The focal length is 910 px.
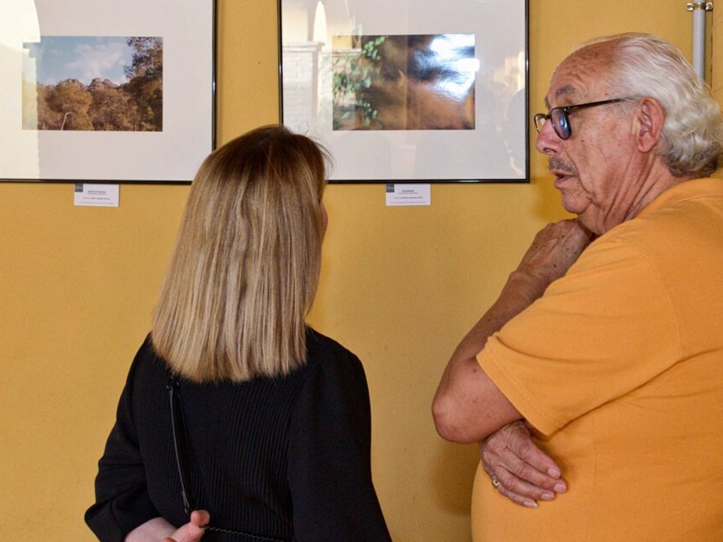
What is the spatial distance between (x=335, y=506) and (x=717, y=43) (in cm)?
148

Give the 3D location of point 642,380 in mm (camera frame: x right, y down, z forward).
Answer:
(401, 157, 1286)

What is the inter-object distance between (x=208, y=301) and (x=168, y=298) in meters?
0.09

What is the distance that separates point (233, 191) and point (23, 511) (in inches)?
63.2

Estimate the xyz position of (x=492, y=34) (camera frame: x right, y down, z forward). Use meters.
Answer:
(0.35, -0.64, 2.43)

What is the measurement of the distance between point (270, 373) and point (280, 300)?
0.37 ft

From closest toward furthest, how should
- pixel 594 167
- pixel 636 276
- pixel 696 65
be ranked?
pixel 636 276
pixel 594 167
pixel 696 65

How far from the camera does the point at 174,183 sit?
2.54m

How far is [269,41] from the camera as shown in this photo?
2531 mm

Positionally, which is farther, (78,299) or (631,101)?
(78,299)

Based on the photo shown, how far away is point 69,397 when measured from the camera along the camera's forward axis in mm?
2612

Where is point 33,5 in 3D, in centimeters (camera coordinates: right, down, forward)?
(-89, -72, 255)

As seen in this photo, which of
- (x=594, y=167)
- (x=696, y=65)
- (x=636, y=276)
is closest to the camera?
(x=636, y=276)

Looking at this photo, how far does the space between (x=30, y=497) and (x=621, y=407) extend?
190 centimetres

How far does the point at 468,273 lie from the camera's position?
8.24 ft

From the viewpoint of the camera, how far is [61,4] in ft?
8.33

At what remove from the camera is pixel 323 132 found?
2.49 meters

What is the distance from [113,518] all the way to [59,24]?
4.90ft

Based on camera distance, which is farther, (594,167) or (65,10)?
(65,10)

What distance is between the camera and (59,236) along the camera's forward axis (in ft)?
8.52

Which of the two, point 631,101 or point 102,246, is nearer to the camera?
point 631,101

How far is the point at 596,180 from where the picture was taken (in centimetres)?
153

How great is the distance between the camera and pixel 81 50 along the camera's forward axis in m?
2.54
